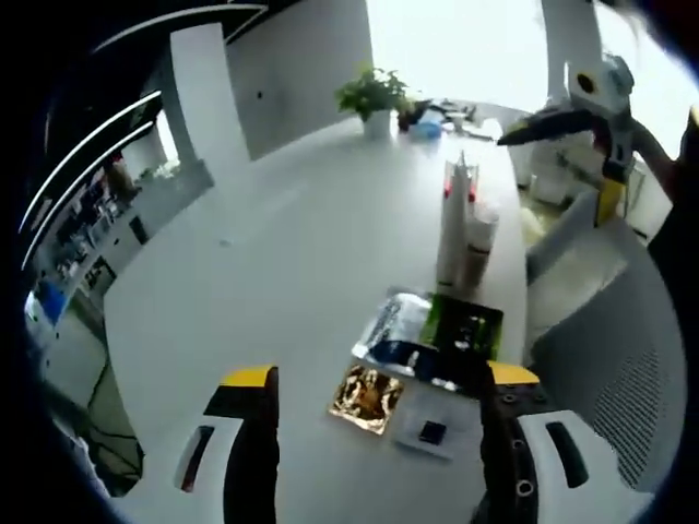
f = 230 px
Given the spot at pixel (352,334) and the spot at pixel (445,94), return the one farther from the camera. the spot at pixel (445,94)
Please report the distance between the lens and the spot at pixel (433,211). 43.9 cm
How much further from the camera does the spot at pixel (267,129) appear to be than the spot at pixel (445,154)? 169.5 cm
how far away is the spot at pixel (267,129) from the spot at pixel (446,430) 328.6 cm
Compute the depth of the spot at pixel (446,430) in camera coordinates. 17.9 cm
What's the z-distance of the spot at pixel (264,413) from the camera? 7.1 cm
